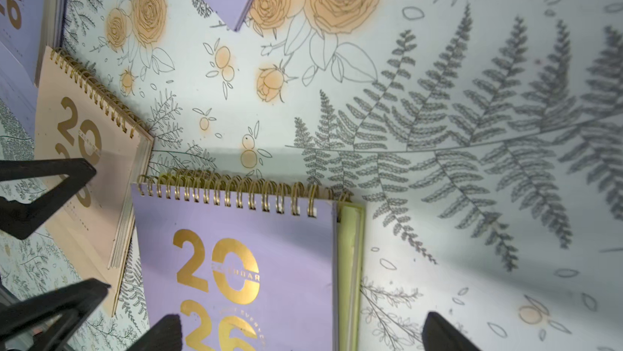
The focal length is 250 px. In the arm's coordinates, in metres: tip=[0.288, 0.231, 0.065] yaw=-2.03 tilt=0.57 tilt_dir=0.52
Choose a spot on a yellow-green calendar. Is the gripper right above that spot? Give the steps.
Yellow-green calendar: pixel (350, 269)
Where the gripper would land: (324, 293)
Error right in the image ≈ 0.008 m
Error up in the image ≈ 0.008 m
Image right, in the arm's axes = (cos(yaw), sin(yaw)) = (cos(-2.03), sin(-2.03)) = (-0.443, -0.896)
Image up, in the arm's axes = (-sin(yaw), cos(yaw)) = (0.896, -0.443)
Move = error right × image right + error up × image up = 0.008 × (-0.443, -0.896) + 0.008 × (0.896, -0.443) = (0.004, -0.011) m
Target = tip + move = (0.288, 0.231) + (0.004, -0.011) = (0.292, 0.220) m
Distance to move = √(0.004² + (-0.011)²) = 0.012 m
Lined up (within 0.02 m)? 0.012 < 0.02, so yes
